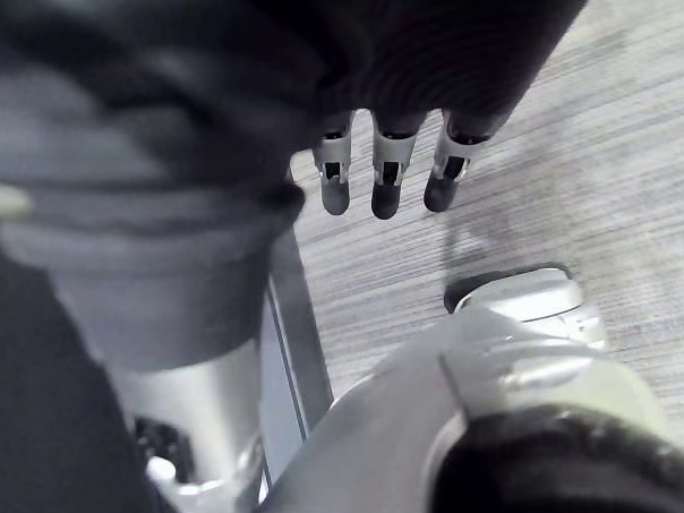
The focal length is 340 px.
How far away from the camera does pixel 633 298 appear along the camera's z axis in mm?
500

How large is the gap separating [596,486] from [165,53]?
124mm

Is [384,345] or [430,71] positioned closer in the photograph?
[430,71]

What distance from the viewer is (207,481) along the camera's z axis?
6.8 centimetres

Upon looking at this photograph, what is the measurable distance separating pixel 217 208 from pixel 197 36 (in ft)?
0.076

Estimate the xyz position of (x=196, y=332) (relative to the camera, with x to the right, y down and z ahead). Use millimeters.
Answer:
(-27, 14, 63)

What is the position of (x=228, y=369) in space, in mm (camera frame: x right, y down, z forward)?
(-23, 23, 67)

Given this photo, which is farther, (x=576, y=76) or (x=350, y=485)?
(x=576, y=76)

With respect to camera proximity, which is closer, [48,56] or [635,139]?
[48,56]

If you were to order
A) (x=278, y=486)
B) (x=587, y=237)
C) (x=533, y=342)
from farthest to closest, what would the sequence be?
(x=587, y=237), (x=533, y=342), (x=278, y=486)

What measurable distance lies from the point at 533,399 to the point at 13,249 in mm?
128

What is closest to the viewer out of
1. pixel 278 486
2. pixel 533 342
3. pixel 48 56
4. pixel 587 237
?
pixel 48 56

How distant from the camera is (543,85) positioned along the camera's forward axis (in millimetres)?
576

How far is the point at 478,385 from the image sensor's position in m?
0.108

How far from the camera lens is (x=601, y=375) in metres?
0.139

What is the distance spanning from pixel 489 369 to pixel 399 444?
43 millimetres

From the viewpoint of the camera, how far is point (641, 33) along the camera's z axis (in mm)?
540

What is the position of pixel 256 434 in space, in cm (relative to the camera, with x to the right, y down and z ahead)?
(-1.9, 3.9, 7.3)

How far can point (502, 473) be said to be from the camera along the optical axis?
8.8 cm

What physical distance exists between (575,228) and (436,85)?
57.8cm

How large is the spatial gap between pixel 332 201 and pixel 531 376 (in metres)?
0.113

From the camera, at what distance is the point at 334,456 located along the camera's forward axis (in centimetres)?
9.3

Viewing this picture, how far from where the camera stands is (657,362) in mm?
481
